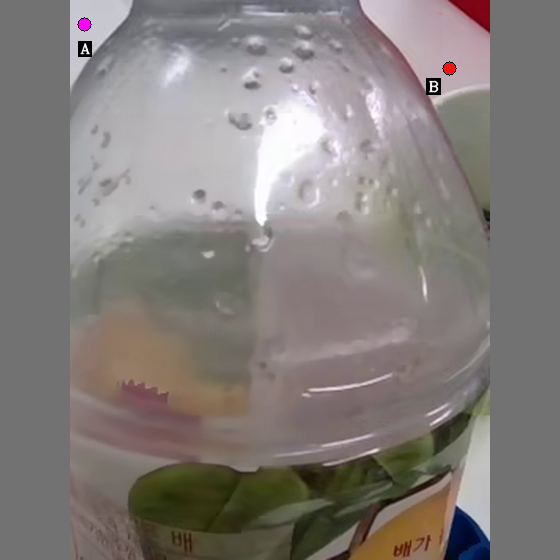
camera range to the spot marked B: 84cm
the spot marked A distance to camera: 72cm
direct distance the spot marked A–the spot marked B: 46cm
